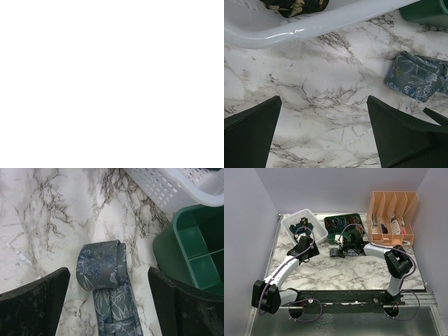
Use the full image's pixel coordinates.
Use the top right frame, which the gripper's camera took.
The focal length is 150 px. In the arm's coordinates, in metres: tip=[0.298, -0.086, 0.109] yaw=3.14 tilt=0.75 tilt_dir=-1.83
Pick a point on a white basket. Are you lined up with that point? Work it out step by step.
White basket: at (322, 23)
Spot straight below the gripper: (313, 83)
Offset right in the image ≈ -0.003 m
Offset up in the image ≈ 0.071 m
Image right, in the arm's axes = (cos(yaw), sin(yaw)) = (cos(3.14), sin(3.14)) = (-1.000, 0.002)
Image up, in the arm's axes = (-sin(yaw), cos(yaw)) = (-0.002, -1.000)
Move = offset right × image right + offset up × image up = -0.003 × (-1.000, 0.002) + 0.071 × (-0.002, -1.000) = (0.003, -0.071) m
Target = tip + move = (0.298, -0.086) + (0.003, -0.071) = (0.301, -0.157) m
Distance to move = √(0.003² + (-0.071)²) = 0.071 m
Lined up (within 0.02 m)? 0.071 ≥ 0.02, so no
